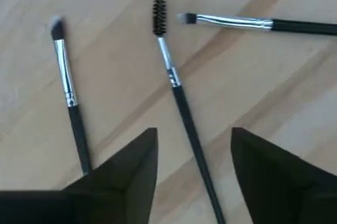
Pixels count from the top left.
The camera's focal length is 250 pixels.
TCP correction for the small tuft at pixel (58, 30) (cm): 7.6 to the left, then 3.9 up
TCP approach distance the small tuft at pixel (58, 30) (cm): 5.6
